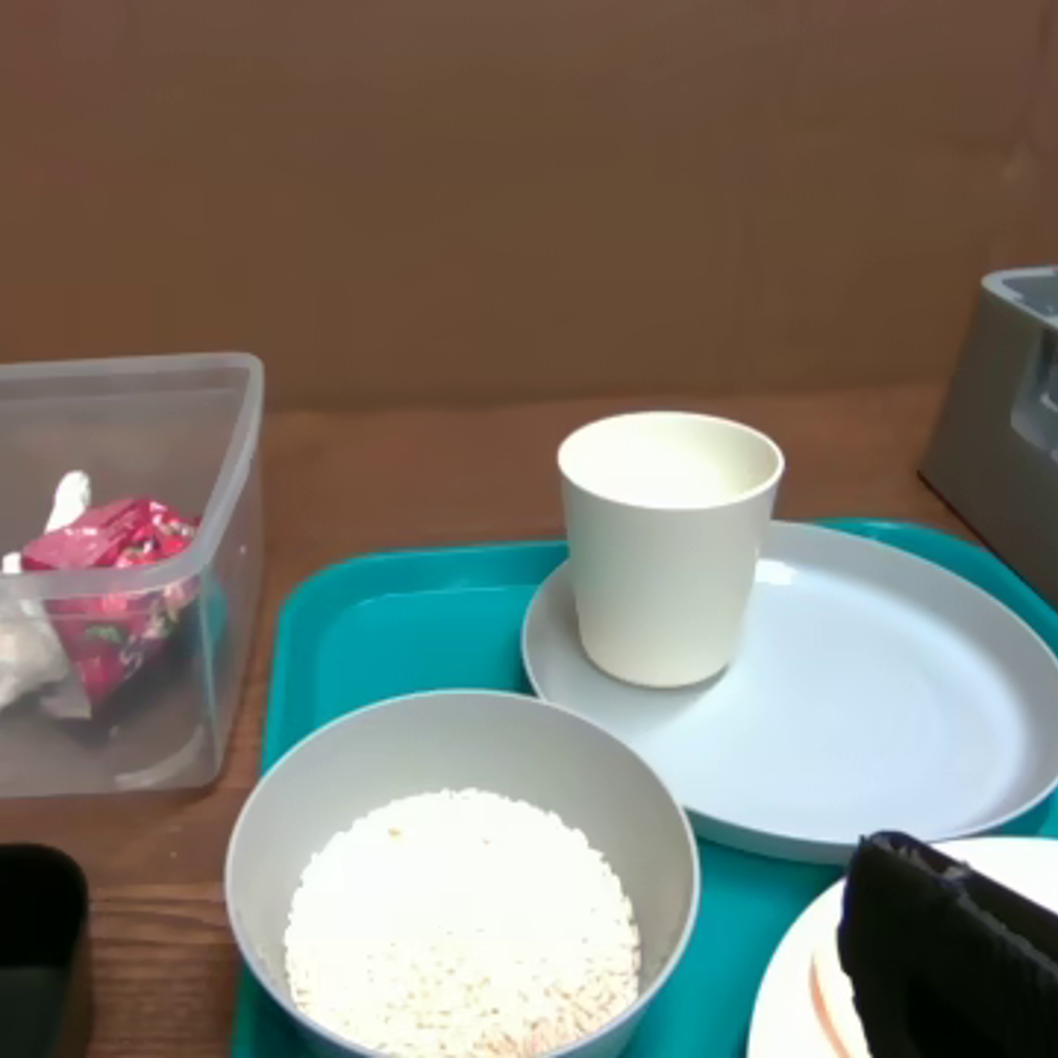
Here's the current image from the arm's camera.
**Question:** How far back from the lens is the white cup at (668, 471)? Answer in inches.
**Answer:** Approximately 14.2 in.

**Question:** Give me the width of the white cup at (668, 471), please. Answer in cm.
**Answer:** Approximately 6.3 cm.

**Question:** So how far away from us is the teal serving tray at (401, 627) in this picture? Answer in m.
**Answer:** Approximately 0.406 m.

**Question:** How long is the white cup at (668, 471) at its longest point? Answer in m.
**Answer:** Approximately 0.102 m.

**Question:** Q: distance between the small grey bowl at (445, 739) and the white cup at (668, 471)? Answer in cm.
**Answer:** Approximately 13.8 cm.

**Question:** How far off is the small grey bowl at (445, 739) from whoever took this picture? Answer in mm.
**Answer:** Approximately 300 mm.

